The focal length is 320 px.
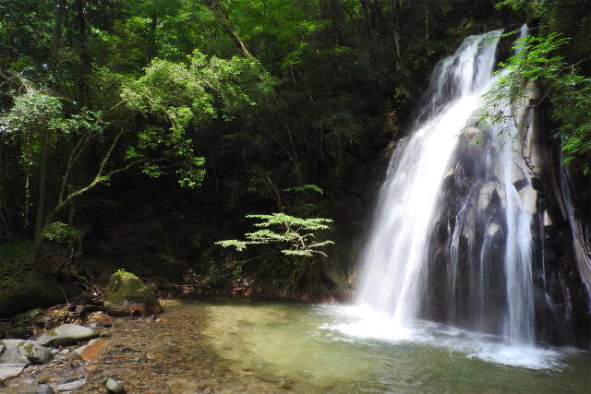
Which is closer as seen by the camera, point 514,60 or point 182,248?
point 514,60

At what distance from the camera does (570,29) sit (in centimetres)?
591

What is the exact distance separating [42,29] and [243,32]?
5.76 metres

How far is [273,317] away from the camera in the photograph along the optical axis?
285 inches

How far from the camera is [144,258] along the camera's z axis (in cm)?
1099

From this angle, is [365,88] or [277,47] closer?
[277,47]

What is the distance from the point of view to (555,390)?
12.9 feet

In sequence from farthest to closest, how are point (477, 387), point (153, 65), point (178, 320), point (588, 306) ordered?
1. point (153, 65)
2. point (178, 320)
3. point (588, 306)
4. point (477, 387)

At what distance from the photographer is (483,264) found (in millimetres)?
6203

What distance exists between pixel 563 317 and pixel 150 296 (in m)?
8.09

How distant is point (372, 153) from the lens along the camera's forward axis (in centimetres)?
1151

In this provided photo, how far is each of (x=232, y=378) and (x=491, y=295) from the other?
4.93m

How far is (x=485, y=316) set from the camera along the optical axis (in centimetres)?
606

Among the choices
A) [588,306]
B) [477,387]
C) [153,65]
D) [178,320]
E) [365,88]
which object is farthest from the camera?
[365,88]

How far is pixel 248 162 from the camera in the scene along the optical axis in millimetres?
12273

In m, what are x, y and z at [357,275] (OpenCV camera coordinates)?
(1.80, 2.27, 9.22)

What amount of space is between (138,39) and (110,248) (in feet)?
24.5

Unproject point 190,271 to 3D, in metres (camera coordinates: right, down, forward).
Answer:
(-3.65, 2.61, 11.12)

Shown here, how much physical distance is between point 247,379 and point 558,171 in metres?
6.48

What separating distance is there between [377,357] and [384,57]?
10.8 meters

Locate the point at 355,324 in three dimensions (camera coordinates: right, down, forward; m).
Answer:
(1.29, 2.73, 6.82)

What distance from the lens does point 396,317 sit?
7152 millimetres
